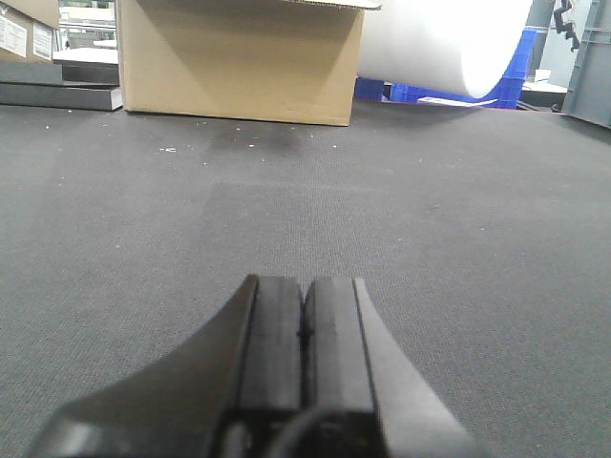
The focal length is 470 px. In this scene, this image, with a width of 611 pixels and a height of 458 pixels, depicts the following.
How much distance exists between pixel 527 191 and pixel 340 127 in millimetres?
391

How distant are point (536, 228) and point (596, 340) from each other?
8.22 inches

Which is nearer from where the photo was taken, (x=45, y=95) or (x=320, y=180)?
(x=320, y=180)

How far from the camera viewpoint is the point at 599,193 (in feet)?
2.222

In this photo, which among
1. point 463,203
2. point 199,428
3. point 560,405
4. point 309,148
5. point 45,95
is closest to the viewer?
point 199,428

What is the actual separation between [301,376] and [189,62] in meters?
0.865

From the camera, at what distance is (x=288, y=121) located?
935mm

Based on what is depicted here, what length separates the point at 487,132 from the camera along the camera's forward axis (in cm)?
99.1

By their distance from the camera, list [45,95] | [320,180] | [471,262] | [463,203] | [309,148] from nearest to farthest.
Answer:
[471,262] → [463,203] → [320,180] → [309,148] → [45,95]

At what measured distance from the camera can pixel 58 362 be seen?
28.7cm

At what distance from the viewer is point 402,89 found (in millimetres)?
1298

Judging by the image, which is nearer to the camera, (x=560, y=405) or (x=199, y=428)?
(x=199, y=428)

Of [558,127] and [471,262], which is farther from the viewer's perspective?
[558,127]

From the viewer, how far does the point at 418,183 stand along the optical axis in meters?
0.655

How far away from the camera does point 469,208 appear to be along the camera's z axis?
583 millimetres

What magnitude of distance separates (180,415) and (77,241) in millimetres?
408

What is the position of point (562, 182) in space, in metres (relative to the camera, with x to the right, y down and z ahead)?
(0.400, -0.038, 0.709)

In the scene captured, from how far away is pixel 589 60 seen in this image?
1146 millimetres

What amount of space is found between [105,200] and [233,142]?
0.979ft

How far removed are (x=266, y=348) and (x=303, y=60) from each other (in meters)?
0.867

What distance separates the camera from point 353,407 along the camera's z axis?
2.76 inches

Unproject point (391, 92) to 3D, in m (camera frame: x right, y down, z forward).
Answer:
(0.270, -0.322, 1.311)

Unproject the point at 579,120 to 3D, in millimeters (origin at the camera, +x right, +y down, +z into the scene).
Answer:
(705, -216, 1173)
